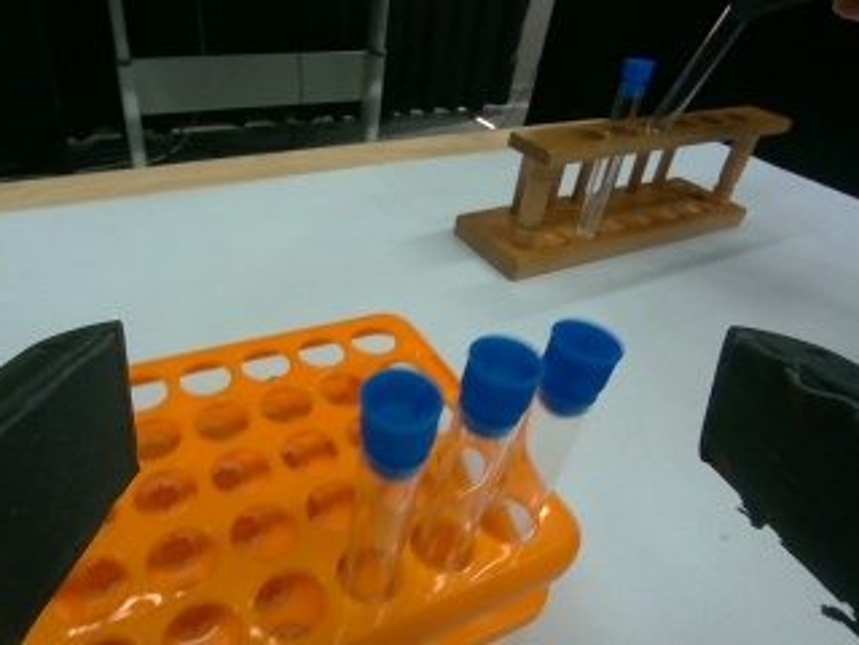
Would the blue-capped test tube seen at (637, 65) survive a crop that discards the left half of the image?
yes
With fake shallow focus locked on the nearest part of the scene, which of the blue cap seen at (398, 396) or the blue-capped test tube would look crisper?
the blue cap
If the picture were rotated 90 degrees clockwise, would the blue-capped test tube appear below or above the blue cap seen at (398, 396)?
below
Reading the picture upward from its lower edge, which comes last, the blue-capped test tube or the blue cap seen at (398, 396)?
the blue-capped test tube
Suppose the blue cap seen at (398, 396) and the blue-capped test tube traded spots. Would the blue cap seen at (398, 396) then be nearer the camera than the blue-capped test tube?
no
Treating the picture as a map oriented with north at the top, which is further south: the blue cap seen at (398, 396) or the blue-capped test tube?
the blue cap
